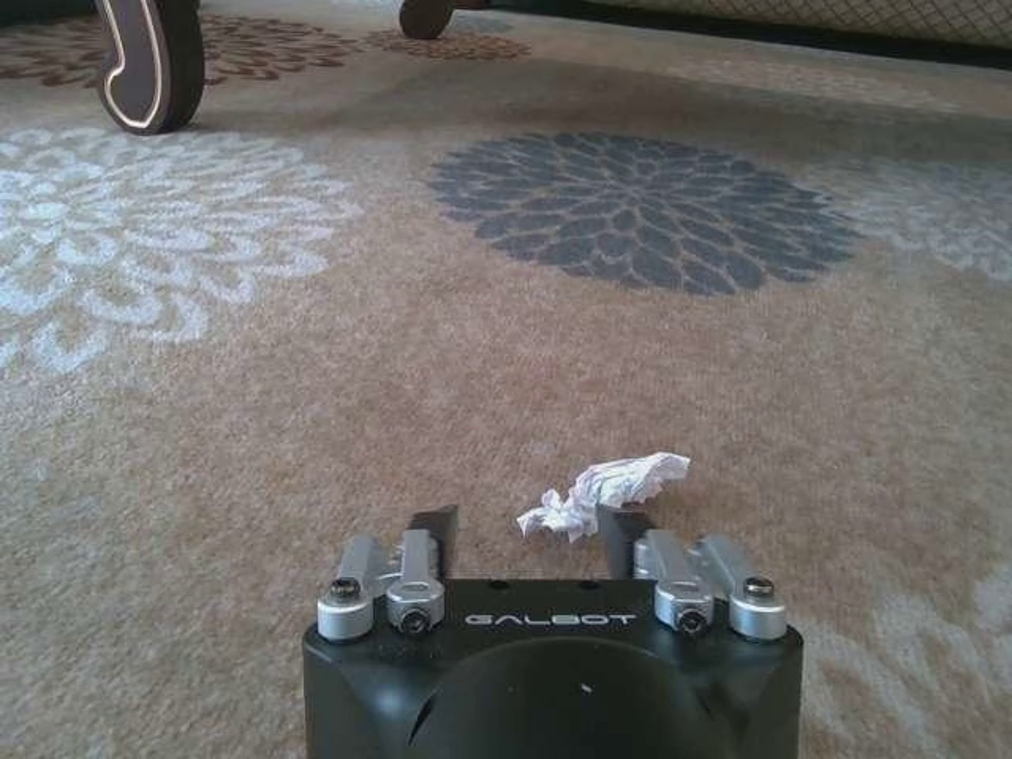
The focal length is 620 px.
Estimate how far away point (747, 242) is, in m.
0.49
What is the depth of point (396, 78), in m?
0.86
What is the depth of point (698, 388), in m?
0.33
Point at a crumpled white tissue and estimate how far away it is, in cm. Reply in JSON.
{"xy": [604, 489], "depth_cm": 25.2}
